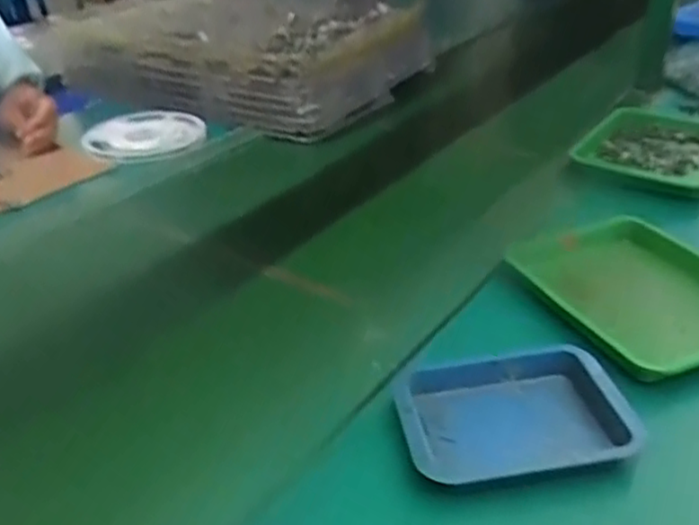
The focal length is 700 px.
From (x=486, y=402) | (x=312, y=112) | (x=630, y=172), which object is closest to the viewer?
(x=486, y=402)

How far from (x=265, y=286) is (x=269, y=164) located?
383 millimetres

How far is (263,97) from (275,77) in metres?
0.038

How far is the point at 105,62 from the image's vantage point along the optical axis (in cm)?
118.6

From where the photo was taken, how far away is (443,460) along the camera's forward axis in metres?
0.462

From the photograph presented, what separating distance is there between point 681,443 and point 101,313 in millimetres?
566

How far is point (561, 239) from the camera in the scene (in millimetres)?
719

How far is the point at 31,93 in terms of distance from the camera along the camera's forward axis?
39.58 inches

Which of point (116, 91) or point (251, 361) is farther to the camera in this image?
point (116, 91)

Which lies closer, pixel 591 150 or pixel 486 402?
pixel 486 402

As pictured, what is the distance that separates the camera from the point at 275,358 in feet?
2.397

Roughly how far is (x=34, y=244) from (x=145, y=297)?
16.9 cm

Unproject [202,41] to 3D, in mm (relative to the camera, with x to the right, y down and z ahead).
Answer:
(-216, -325, 1027)

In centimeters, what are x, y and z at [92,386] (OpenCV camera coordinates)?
(-27.9, 13.5, 75.9)

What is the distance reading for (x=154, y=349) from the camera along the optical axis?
2.463ft

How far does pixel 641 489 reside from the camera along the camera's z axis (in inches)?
17.47

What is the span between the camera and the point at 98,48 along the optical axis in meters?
1.192

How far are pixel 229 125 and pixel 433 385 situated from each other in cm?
70.1

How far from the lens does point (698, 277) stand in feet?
2.113

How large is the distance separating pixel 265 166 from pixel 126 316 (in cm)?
37.2

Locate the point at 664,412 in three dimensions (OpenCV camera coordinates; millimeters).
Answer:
(220, 104, 486)

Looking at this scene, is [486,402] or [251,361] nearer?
[486,402]

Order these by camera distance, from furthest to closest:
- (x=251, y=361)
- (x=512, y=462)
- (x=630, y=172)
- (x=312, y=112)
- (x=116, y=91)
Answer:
1. (x=116, y=91)
2. (x=312, y=112)
3. (x=630, y=172)
4. (x=251, y=361)
5. (x=512, y=462)
